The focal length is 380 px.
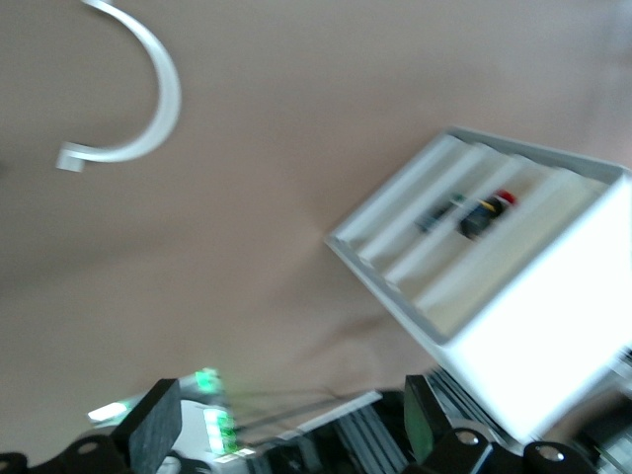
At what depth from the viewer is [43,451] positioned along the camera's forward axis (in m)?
0.590

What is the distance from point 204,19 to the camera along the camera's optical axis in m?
0.429

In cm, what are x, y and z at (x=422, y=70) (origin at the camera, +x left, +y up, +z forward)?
(-15.3, 25.3, 56.4)

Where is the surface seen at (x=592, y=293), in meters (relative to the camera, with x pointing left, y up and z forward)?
(-0.326, -0.063, 0.453)

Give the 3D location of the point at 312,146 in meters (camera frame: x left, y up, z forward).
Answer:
(0.009, 0.136, 0.549)

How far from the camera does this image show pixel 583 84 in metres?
0.708

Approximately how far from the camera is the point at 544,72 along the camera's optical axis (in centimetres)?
65.8

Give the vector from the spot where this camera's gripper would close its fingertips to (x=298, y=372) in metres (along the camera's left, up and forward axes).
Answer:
(0.029, -0.193, 0.578)

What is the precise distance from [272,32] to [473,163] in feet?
1.090

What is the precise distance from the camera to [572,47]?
657mm

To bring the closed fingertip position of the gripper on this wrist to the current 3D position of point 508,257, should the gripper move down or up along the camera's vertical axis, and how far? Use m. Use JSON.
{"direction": "up", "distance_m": 0.043}

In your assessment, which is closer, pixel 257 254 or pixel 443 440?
pixel 443 440

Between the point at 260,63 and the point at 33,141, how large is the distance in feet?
0.889

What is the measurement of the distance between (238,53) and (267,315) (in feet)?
1.314

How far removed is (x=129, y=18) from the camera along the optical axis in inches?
15.52

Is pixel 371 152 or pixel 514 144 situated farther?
pixel 371 152

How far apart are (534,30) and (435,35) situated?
0.194m

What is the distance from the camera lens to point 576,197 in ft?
1.510

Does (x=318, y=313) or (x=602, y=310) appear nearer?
(x=602, y=310)

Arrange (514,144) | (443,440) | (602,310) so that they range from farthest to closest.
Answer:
1. (514,144)
2. (602,310)
3. (443,440)

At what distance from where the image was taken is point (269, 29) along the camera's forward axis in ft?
1.508

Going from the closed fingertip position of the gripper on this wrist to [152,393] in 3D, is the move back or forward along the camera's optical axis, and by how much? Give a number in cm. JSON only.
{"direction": "back", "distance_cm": 2.9}

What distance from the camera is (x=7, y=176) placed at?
41.9 cm

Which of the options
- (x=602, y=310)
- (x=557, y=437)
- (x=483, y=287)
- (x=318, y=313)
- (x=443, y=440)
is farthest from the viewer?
(x=557, y=437)

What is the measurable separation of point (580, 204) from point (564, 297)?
0.393ft

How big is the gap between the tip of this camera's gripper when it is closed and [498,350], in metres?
0.332

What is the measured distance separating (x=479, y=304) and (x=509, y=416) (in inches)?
6.81
